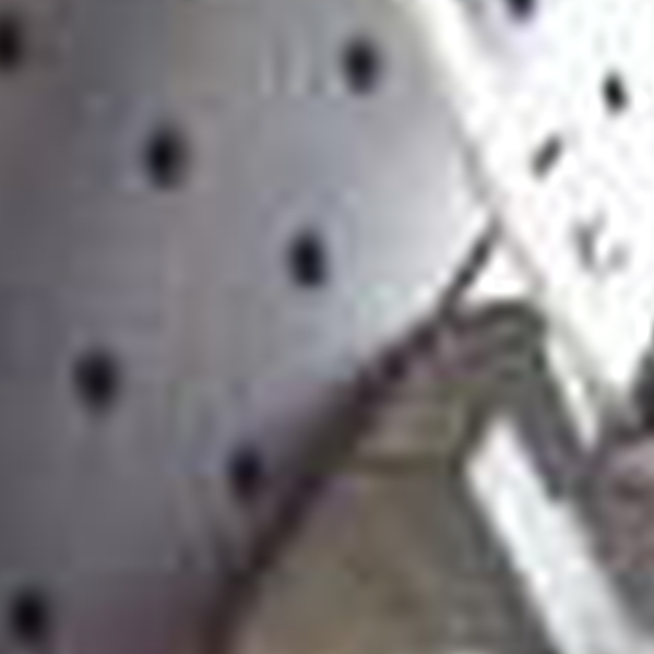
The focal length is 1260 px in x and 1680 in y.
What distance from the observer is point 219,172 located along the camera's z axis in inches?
6.77

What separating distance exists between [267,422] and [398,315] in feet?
0.09

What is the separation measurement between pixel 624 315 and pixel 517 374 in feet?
0.17

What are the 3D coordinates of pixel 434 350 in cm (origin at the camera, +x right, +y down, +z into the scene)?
(1.6, 0.3, 18.6)

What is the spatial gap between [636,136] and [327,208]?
0.07 meters

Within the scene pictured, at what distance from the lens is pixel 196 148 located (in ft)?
0.56

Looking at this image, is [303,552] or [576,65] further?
[576,65]

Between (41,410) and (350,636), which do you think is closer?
(41,410)

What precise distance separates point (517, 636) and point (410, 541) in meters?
0.02

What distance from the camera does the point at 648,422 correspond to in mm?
134

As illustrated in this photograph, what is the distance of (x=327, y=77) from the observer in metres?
0.18

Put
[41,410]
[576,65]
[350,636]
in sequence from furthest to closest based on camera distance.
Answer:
[576,65], [350,636], [41,410]

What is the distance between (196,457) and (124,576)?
0.02 meters

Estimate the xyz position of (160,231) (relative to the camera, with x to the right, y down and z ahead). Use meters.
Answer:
(-0.022, -0.010, 0.166)

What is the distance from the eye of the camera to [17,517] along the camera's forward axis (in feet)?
0.51

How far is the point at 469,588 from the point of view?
0.17 metres

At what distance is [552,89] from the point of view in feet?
0.69

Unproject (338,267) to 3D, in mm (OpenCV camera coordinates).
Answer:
(2, -6, 183)

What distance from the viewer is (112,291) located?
0.533 feet

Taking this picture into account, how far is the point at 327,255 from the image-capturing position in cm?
18.2

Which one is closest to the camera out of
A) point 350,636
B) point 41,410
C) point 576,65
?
point 41,410

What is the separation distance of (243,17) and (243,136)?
1.3 cm
